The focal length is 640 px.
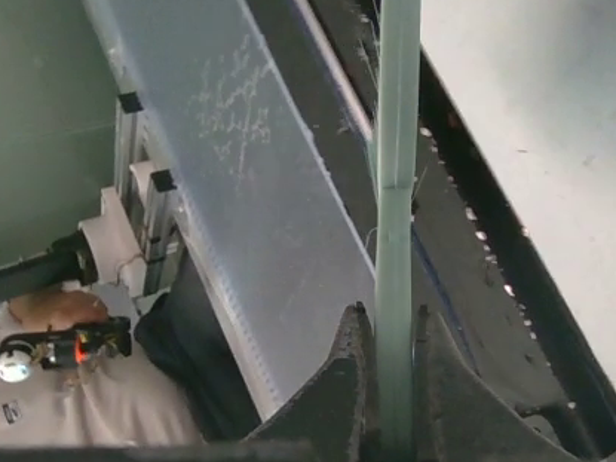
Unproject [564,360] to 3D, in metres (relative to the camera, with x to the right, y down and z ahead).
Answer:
(0.132, 0.067, 0.313)

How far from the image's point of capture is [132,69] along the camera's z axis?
2.913 feet

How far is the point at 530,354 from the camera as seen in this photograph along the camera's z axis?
0.329m

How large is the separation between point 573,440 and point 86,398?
39.06 inches

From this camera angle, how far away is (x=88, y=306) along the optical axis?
3.671 ft

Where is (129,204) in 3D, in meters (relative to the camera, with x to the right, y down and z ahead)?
(-0.287, -0.043, 1.113)

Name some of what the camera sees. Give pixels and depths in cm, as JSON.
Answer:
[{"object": "handle", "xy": [397, 115], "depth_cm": 15.6}, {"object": "person", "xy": [25, 410], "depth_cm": 113.4}]

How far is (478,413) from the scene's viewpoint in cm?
8.2

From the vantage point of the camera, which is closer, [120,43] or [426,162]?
[426,162]

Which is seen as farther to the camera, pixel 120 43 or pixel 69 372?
pixel 69 372

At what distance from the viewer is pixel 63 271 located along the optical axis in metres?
1.116

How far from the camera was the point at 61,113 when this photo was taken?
1949 mm

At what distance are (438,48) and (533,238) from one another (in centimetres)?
11.1

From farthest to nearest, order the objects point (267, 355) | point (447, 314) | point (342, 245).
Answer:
point (267, 355)
point (342, 245)
point (447, 314)

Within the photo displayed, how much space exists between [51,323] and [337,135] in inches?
31.21

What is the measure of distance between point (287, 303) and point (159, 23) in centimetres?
34.2

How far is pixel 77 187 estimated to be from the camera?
7.166ft

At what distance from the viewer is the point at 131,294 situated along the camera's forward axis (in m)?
1.194
